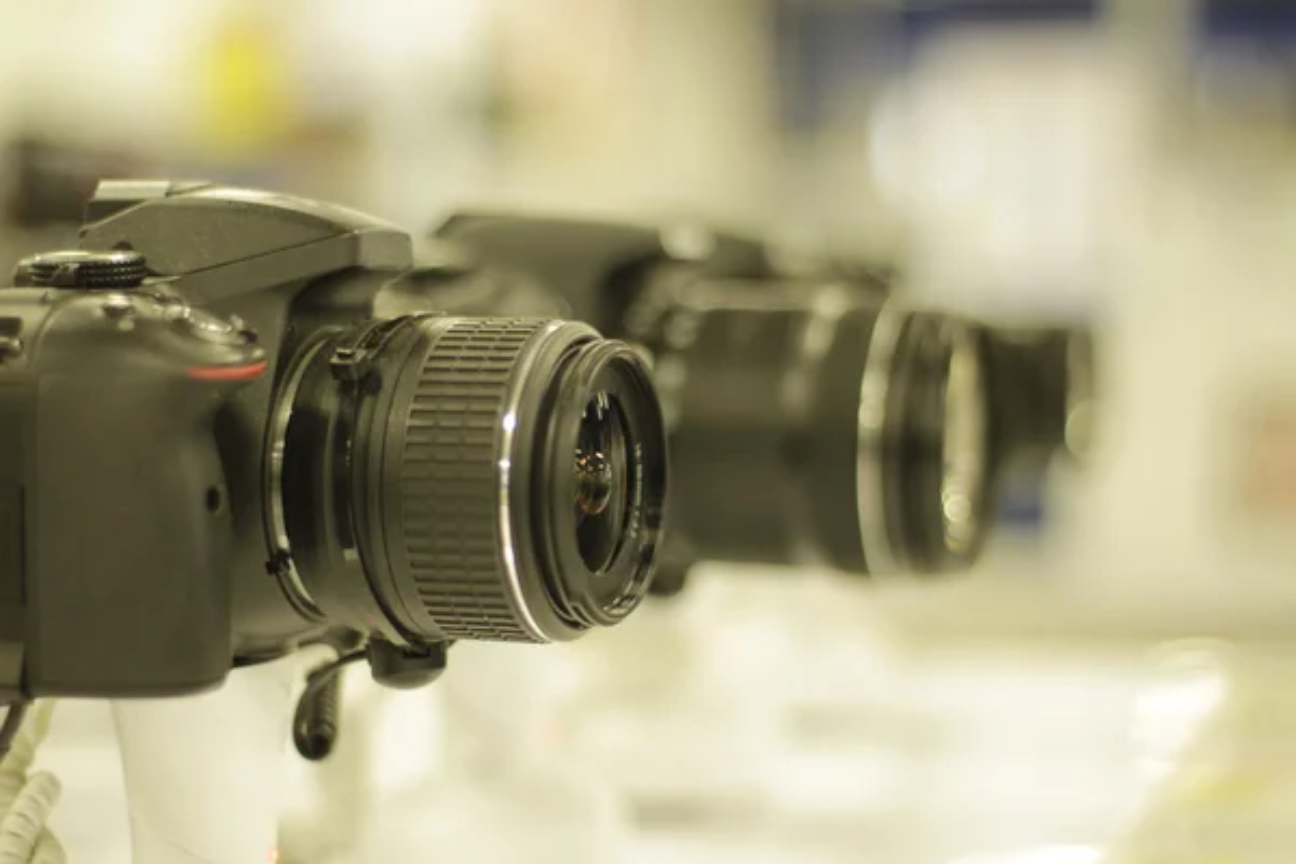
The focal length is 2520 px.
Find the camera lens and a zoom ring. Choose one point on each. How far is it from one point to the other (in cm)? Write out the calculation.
Camera lens: at (467, 480), depth ≈ 51.8 cm
Zoom ring: at (463, 478), depth ≈ 51.9 cm
Gap in the image plane ≈ 0.1 cm
Depth gap = 51.9 - 51.8 = 0.1 cm
Distance = √(gap in the image plane² + depth gap²) = √(0.1² + 0.1²) = 0.1 cm
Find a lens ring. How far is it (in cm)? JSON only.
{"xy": [875, 439], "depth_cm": 70.1}
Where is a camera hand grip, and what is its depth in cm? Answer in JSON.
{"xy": [126, 536], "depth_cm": 49.5}
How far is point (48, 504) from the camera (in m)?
0.495
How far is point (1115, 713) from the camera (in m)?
0.852
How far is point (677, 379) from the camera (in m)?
0.721
